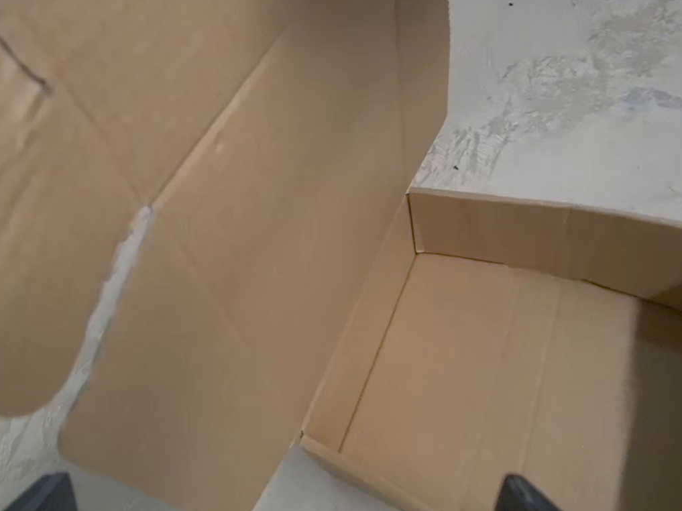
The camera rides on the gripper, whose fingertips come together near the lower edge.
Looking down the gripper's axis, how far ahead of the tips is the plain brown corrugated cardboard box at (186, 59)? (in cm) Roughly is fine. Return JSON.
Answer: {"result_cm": 5}
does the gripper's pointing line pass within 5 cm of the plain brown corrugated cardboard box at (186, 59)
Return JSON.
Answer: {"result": false}
